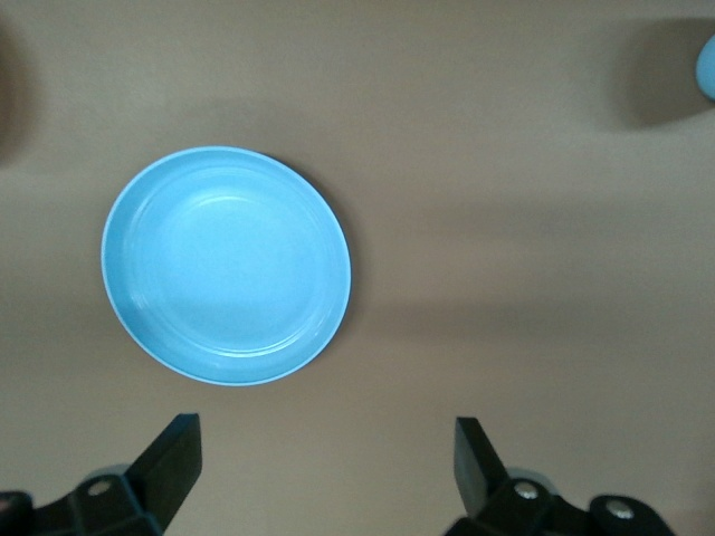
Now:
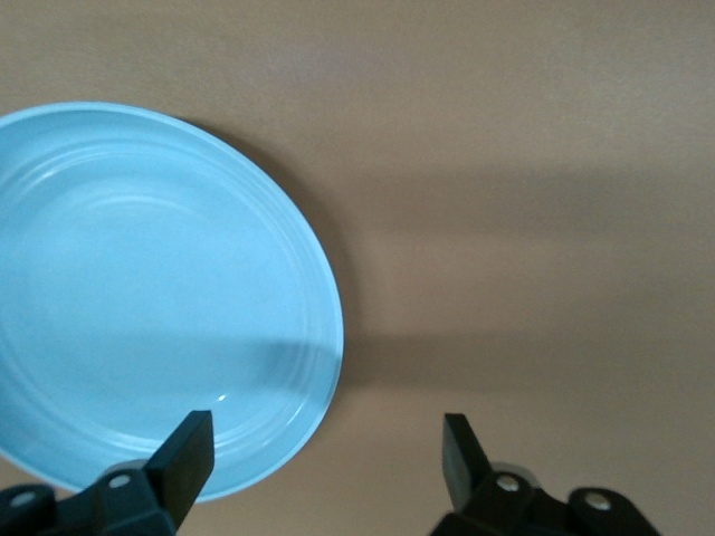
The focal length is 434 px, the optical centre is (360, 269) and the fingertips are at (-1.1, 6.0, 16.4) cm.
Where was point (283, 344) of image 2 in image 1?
[310, 298]
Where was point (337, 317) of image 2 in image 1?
[344, 281]
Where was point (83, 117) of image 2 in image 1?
[209, 154]
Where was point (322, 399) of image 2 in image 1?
[328, 333]
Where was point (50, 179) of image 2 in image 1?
[183, 187]
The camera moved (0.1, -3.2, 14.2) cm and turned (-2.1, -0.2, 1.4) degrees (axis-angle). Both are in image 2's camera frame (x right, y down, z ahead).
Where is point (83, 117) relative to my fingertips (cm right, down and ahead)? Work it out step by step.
Match in image 1: (209, 154)
Lens distortion: small
Without the rotation = (209, 154) rotated by (2.1, 0.2, -1.4) degrees = (206, 141)
Shift in x = 206 − 83 = 123 px
Pixels from centre = 206 − 360 = -154 px
Depth = (focal length × move right − pixels from centre × move ahead) / shift = (434 × 0.1 − (-154) × 14.2) / 123 = (43.4 − (-2186.8)) / 123 = 2230.2 / 123 = 18.1 cm
Right of the camera ≈ -11.7 cm
Down from the camera ≈ -6.4 cm
From the fingertips = (right, down, depth) − fingertips = (-11.7, -6.4, 18.1) − (-1.1, 6.0, 16.4) = (-10.6, -12.4, 1.7) cm
Between the fingers? no
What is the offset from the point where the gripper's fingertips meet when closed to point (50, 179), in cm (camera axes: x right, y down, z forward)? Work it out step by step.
Match in image 1: (183, 187)
Lens distortion: small
Without the rotation = (183, 187) rotated by (2.1, 0.2, -1.4) degrees = (181, 175)
Shift in x = 181 − 50 = 131 px
Pixels from centre = 181 − 360 = -179 px
Depth = (focal length × move right − pixels from centre × move ahead) / shift = (434 × 0.1 − (-179) × 14.2) / 131 = (43.4 − (-2541.8)) / 131 = 2585.2 / 131 = 19.7 cm
Right of the camera ≈ -14.2 cm
Down from the camera ≈ -4.2 cm
From the fingertips = (right, down, depth) − fingertips = (-14.2, -4.2, 19.7) − (-1.1, 6.0, 16.4) = (-13.1, -10.2, 3.3) cm
Between the fingers? no
